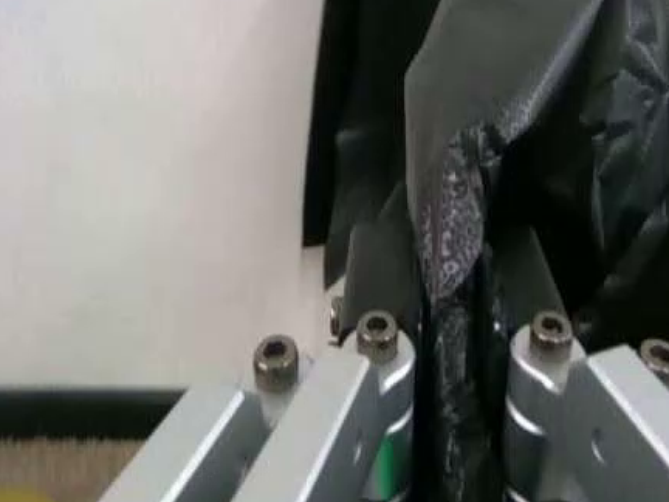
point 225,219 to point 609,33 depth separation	14.3 in
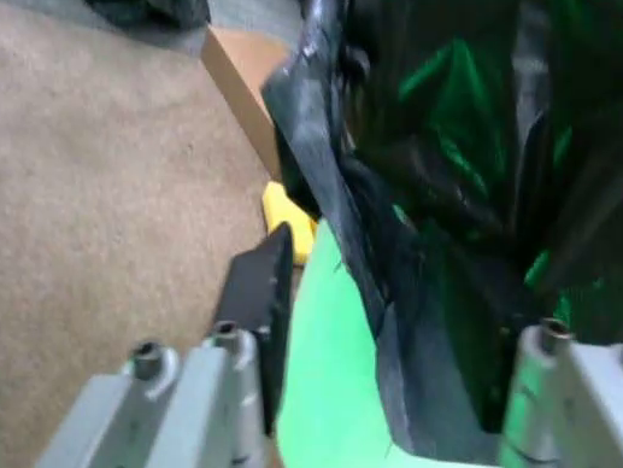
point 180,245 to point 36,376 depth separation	6.5 in
